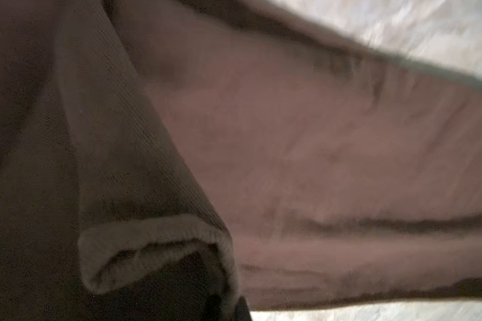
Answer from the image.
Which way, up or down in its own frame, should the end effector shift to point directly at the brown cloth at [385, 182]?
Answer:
Down
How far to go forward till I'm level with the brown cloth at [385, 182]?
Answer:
About 14.8 cm
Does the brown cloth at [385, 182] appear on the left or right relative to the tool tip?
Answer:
Right
